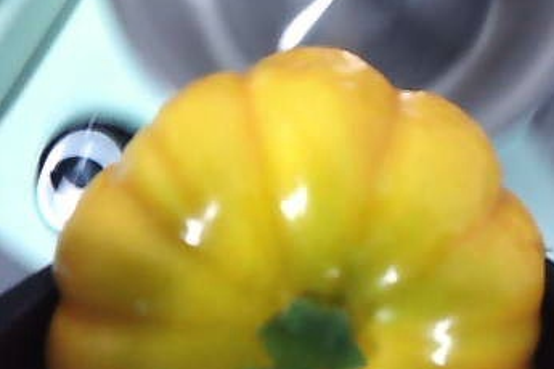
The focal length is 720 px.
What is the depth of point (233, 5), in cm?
27.7
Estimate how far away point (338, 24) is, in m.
0.30
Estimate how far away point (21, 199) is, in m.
0.30
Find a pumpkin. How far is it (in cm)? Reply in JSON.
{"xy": [297, 281], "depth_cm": 9.5}
